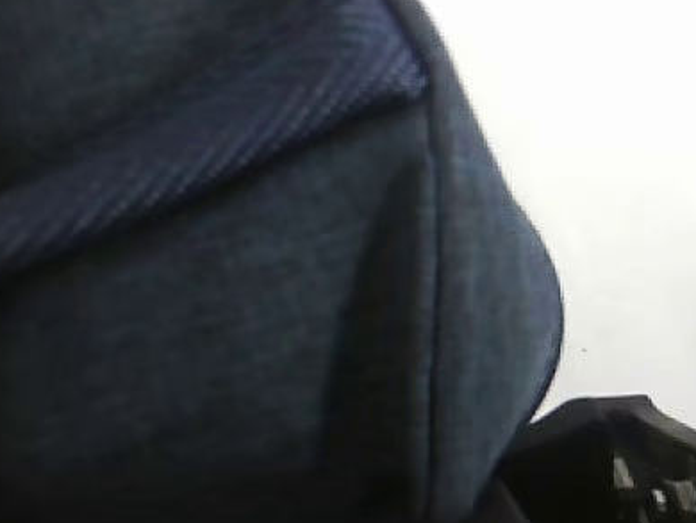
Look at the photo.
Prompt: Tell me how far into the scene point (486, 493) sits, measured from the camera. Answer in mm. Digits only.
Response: 109

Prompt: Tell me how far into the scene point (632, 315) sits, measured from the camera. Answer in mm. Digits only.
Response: 478

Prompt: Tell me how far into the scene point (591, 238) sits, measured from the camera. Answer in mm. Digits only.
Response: 480

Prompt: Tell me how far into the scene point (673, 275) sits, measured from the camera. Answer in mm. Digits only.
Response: 506

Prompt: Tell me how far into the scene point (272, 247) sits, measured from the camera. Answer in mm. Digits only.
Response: 107

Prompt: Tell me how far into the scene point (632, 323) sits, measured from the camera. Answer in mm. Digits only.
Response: 477

